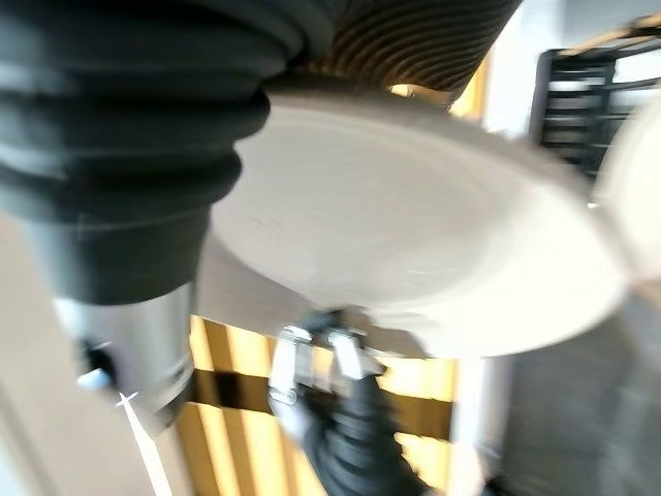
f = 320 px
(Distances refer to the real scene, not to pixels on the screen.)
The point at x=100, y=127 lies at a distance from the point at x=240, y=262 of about 0.154 m.
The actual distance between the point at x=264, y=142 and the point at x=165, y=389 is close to 0.084 m.
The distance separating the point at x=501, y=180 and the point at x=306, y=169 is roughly 0.066 m.
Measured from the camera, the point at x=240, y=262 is 0.197 m away.
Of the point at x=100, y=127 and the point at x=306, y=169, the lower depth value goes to the point at x=100, y=127.
